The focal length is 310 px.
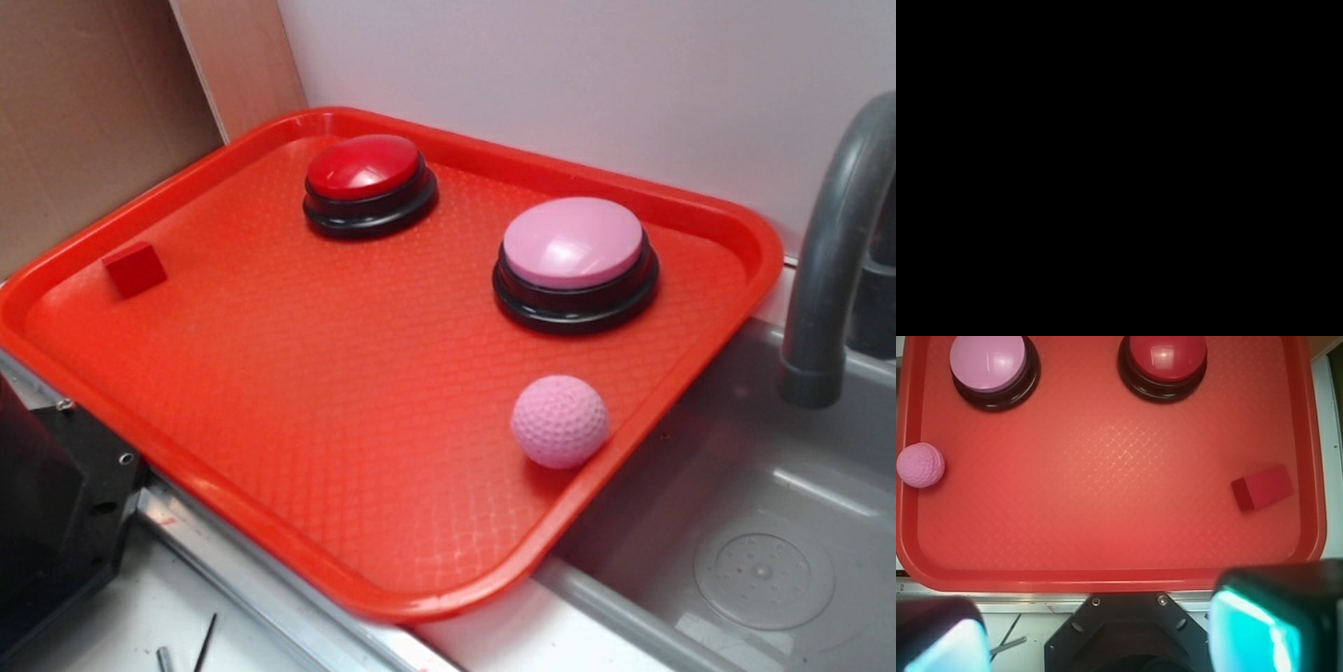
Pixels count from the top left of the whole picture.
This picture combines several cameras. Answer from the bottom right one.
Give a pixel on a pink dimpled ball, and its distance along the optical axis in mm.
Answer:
(920,464), 276 mm

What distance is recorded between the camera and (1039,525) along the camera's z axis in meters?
0.306

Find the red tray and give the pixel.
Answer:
(1099,575)

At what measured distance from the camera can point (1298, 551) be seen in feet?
1.048

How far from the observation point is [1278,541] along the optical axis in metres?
0.320

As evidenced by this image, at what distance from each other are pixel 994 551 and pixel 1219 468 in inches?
9.71

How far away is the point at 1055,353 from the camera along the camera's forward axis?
322mm

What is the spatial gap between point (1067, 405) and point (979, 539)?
16.6cm

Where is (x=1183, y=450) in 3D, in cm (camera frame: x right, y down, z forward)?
(6.7, -5.6, 32.3)

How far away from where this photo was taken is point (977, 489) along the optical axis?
305 mm

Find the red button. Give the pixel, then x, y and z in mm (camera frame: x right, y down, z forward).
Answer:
[1164,351], at (43, -146, 291)

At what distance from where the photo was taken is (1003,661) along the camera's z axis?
309mm

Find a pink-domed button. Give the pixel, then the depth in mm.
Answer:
(991, 360), 281 mm

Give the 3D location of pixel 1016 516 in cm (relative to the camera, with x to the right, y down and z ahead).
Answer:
(-10.5, 1.3, 30.5)

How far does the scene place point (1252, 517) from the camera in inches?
12.66

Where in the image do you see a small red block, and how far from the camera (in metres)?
(1264, 488), 0.310 metres

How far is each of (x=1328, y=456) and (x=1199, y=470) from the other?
16.0 cm

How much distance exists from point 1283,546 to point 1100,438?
0.222 m

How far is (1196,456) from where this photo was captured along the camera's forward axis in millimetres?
323
